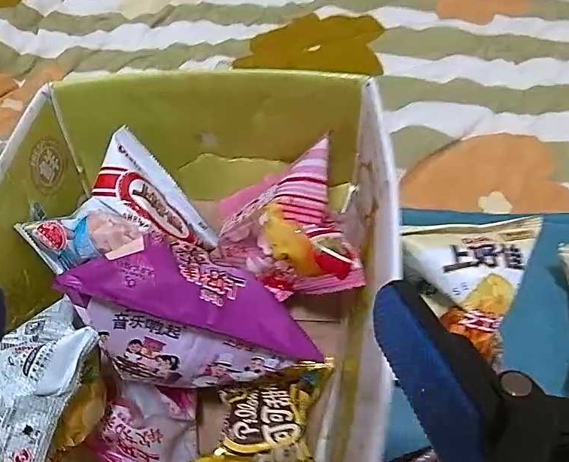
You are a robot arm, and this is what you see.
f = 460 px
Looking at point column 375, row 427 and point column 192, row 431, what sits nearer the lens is point column 375, row 427.
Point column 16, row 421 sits 8.1 inches from the camera.
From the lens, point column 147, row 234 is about 10.3 inches away.
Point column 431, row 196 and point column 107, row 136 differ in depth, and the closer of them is point column 107, row 136.
